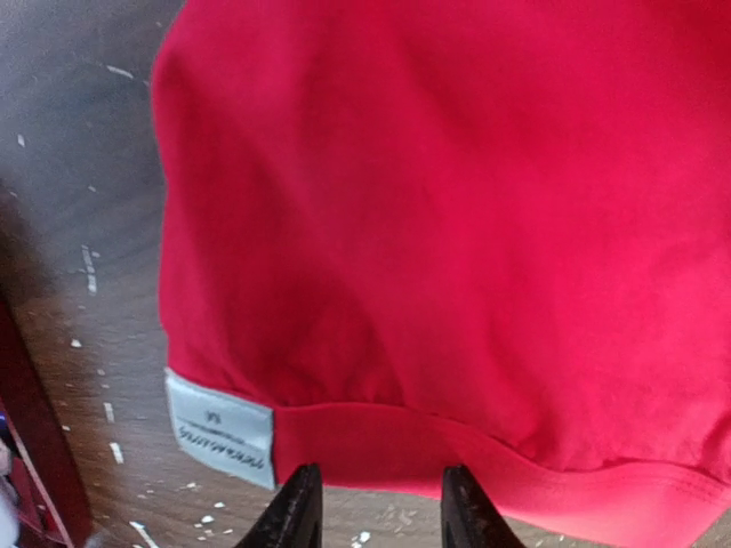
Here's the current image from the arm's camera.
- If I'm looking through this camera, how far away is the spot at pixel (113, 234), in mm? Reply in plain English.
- In camera coordinates, the spot at pixel (113, 234) has a depth of 97 millimetres.
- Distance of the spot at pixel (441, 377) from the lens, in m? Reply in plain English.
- Relative to the camera, the spot at pixel (441, 377) sits at a depth of 0.084 metres.
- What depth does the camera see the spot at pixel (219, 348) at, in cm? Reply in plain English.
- From the viewpoint of this photo, the spot at pixel (219, 348) is 8.1 centimetres away.
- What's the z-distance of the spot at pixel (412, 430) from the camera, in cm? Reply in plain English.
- From where the picture was taken, the spot at pixel (412, 430) is about 9.0 centimetres away.
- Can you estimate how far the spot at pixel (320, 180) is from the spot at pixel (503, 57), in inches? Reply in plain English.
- The spot at pixel (503, 57) and the spot at pixel (320, 180) are 1.8 inches apart.
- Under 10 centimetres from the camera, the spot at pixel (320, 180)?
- yep
